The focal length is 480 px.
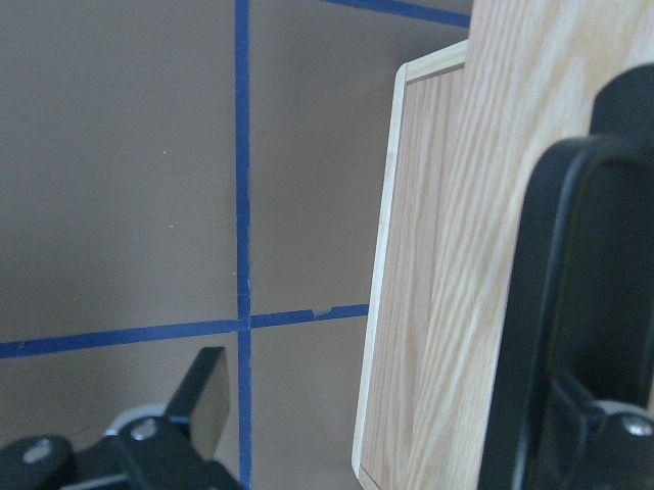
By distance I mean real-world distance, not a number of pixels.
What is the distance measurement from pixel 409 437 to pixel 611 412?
23.9 centimetres

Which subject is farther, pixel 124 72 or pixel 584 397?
pixel 124 72

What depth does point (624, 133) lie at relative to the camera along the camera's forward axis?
13.9 cm

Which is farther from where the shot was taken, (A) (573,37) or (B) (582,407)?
(A) (573,37)

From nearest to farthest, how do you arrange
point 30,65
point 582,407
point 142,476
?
point 142,476
point 582,407
point 30,65

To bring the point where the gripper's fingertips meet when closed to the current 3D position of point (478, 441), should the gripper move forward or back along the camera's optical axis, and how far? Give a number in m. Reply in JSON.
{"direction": "forward", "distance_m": 0.060}

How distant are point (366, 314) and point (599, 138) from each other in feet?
0.910

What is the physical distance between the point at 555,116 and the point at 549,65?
0.071 ft

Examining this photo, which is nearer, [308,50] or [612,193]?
[612,193]

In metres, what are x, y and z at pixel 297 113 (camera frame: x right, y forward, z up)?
(-0.027, 0.339, 0.092)

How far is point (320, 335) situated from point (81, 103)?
22.7 cm

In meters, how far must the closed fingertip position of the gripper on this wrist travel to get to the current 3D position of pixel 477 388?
0.086

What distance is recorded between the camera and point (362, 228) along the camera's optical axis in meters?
0.374

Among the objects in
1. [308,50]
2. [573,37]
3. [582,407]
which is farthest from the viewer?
[308,50]

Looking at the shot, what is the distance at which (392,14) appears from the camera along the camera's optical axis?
356 millimetres

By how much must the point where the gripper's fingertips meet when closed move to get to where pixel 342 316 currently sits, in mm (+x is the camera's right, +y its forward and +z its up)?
(-6, 220, -20)

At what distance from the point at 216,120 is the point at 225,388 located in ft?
0.724

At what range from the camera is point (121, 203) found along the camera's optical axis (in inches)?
11.92

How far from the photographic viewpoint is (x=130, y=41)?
0.291m

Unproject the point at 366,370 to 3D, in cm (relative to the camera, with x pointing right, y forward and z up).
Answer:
(2.5, 38.7, -10.3)

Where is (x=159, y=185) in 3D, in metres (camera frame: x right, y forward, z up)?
(-0.114, 0.310, 0.038)

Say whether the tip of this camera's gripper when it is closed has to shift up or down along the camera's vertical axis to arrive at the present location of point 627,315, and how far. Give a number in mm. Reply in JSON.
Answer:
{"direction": "up", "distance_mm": 18}

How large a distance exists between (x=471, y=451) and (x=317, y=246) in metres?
0.184

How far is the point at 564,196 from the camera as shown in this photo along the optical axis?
0.406 ft

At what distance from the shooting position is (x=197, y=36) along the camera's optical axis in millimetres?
306

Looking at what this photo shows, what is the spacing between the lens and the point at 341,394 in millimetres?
390

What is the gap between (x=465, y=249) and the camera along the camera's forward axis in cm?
22.9
